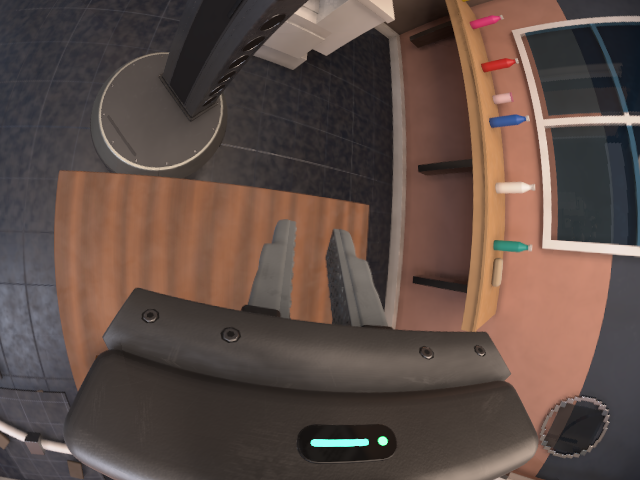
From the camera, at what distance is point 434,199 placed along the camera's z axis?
1712 mm

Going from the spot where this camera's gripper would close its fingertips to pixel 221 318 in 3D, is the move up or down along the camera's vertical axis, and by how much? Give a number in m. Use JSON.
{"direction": "down", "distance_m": 0.019}

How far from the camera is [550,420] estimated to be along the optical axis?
89.4 cm

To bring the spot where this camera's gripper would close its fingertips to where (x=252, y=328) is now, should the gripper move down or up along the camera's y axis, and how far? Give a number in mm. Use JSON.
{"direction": "down", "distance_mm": 21}

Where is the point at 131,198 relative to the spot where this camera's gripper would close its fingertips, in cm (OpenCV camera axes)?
(-25.9, -5.8, 15.0)

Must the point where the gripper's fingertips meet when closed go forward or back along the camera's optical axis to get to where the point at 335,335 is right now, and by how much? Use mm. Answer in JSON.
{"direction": "back", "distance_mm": 89}

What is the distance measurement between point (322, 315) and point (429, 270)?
142.3 centimetres

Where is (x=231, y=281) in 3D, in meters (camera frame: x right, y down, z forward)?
(-0.143, 0.067, 0.408)

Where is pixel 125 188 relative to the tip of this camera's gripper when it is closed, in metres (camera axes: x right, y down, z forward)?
(-0.266, -0.072, 0.143)

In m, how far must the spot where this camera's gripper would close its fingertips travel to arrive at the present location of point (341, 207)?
0.402

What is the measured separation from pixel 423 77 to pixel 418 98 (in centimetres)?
19.6

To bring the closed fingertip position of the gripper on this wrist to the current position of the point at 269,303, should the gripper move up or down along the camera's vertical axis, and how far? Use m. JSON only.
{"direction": "down", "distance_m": 0.021}

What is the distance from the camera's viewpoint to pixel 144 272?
1.052 feet

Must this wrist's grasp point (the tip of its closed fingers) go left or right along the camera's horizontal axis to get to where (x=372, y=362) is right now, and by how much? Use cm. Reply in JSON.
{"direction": "right", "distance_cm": 1.7}

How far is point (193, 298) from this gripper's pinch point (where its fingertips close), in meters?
0.301

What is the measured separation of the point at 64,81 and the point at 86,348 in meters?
1.197

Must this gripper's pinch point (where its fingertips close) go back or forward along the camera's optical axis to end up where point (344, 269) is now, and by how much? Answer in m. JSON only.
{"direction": "back", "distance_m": 0.038}

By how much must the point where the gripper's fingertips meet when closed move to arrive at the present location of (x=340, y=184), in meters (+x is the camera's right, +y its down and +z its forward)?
(0.132, -0.343, 1.458)

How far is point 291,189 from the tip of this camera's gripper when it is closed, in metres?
1.280

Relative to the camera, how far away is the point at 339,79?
1.559 metres
